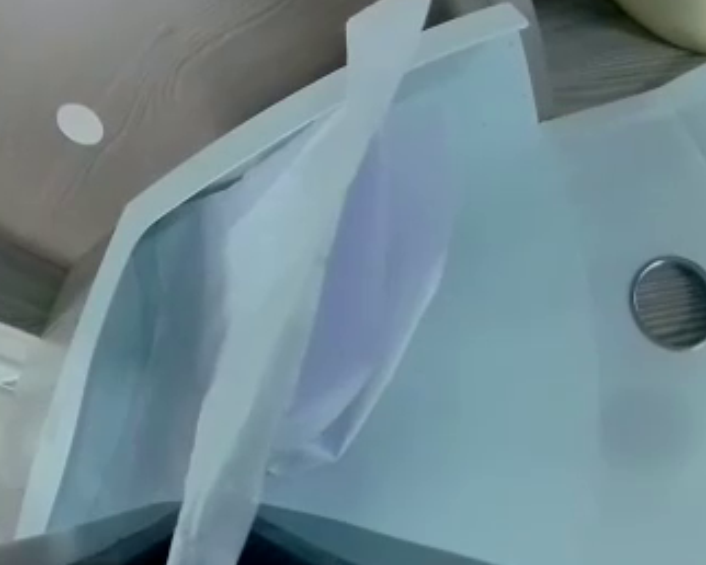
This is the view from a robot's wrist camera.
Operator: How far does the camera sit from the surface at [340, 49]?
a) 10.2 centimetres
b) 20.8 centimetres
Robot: b
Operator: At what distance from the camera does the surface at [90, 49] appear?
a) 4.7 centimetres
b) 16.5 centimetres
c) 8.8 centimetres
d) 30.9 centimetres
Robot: b
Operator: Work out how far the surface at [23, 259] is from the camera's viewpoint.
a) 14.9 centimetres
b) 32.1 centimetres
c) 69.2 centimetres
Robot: b
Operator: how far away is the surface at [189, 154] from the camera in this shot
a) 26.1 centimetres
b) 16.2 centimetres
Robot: a
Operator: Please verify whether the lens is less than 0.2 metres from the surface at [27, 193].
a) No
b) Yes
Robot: a
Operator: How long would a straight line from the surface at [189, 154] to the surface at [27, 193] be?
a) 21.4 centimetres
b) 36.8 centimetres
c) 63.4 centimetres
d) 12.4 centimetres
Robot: a
